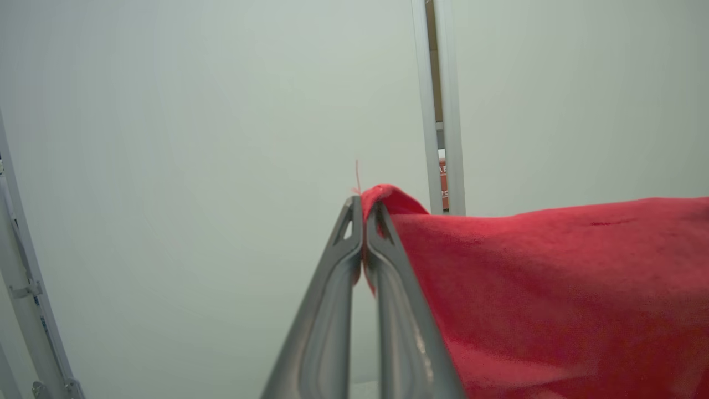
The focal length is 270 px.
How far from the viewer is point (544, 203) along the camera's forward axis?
2.095 ft

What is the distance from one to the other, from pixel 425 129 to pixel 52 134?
0.868 meters

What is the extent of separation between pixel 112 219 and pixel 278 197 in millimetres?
405

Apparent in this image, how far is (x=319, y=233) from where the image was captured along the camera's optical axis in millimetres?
653

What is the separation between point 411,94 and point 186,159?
1.757 feet

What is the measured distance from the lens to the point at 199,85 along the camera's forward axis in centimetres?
60.0

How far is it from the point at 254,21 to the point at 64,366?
1.004 m

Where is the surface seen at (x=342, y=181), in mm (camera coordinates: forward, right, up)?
(637, -26, 20)

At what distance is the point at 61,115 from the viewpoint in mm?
595

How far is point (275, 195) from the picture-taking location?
25.10 inches

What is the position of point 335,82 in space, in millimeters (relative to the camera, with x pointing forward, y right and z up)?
(608, -38, 241)

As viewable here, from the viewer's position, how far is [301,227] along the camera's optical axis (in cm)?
65.0

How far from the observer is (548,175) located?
2.074 feet

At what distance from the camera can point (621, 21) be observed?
0.592 metres

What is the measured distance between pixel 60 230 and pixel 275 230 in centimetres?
52.8

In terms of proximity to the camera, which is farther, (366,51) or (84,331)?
(84,331)

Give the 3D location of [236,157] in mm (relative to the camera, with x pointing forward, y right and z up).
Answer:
(623, -268, 76)

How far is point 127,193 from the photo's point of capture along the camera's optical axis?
624 millimetres

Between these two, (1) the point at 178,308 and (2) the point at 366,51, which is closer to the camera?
(2) the point at 366,51

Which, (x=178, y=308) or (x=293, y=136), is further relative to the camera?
(x=178, y=308)

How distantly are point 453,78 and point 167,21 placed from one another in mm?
648
